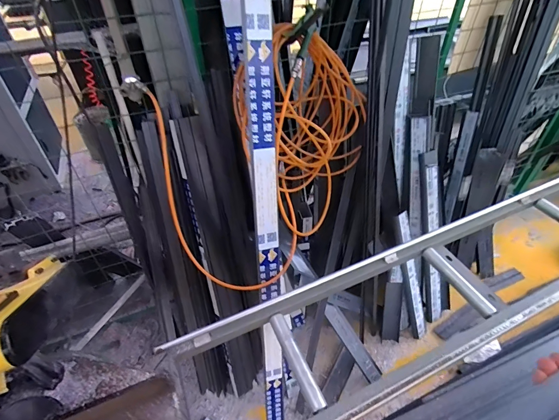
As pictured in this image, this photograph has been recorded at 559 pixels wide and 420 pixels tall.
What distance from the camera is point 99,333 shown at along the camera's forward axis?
1.431 metres

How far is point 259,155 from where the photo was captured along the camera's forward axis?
81.0 centimetres

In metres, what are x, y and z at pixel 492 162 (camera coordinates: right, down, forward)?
(0.922, -0.206, 1.411)

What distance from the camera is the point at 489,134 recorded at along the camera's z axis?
4.454 feet

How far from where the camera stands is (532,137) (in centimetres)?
182.8

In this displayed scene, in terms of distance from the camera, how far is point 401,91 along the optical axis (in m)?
1.193

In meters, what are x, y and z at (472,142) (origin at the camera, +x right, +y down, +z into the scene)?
(0.817, -0.287, 1.380)

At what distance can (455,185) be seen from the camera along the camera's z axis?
1493 mm

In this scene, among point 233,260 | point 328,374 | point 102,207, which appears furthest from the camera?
point 102,207

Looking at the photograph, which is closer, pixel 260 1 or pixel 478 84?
pixel 260 1

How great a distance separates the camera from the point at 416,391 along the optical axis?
137.7cm

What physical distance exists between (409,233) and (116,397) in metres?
1.191

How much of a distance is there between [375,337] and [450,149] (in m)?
0.982

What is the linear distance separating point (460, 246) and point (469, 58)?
88.2 centimetres

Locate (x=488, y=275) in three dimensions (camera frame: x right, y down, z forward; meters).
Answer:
(1.145, 0.359, 1.784)

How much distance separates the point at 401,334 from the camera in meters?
1.532

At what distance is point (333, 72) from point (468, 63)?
0.637m

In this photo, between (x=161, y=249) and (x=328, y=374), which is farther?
(x=328, y=374)

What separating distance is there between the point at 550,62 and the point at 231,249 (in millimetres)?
1719

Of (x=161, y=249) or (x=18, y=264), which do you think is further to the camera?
(x=161, y=249)

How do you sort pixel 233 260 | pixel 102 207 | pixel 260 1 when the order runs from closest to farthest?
pixel 260 1, pixel 233 260, pixel 102 207

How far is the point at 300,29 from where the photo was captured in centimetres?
86.9

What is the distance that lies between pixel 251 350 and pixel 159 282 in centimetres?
46.4
